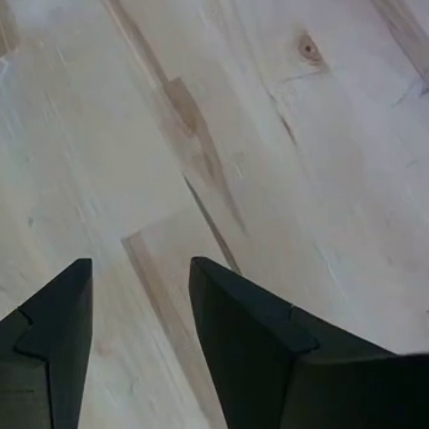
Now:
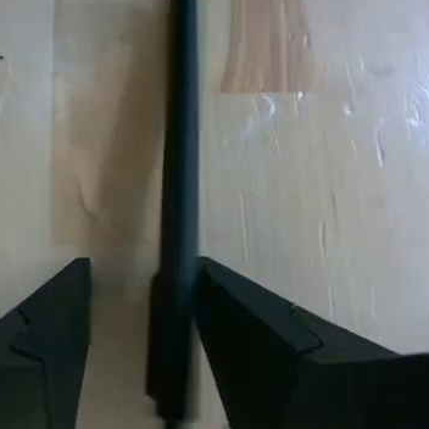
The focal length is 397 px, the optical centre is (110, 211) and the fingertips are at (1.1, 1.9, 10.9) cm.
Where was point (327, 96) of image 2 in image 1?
[29, 43]
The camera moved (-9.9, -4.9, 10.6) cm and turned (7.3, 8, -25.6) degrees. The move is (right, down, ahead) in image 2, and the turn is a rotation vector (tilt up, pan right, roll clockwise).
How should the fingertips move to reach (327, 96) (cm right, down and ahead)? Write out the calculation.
Same point in image 1: (29, 43)
Lens distortion: small
With the camera's turn undone = (29, 43) rotated by (-7.3, -8, 25.6) degrees = (46, 65)
Parallax in x = 46 − 327 = -281 px
Pixels from centre = 46 − 110 = -64 px
Depth = (focal length × move right − pixels from centre × move ahead) / parallax = (397 × (-9.9) − (-64) × 10.6) / (-281) = (-3930.3 − (-678.4)) / (-281) = -3251.9 / (-281) = 11.6 cm
Right of the camera = (x − centre x) × depth / focal length = (327 − 110) × 11.6 / 397 = 6.3 cm
Down from the camera = (y − centre y) × depth / focal length = (96 − 211) × 11.6 / 397 = -3.4 cm
From the fingertips = (right, down, depth) − fingertips = (6.3, -3.4, 11.6) − (1.1, 1.9, 10.9) = (5.2, -5.3, 0.7) cm
Between the fingers? no
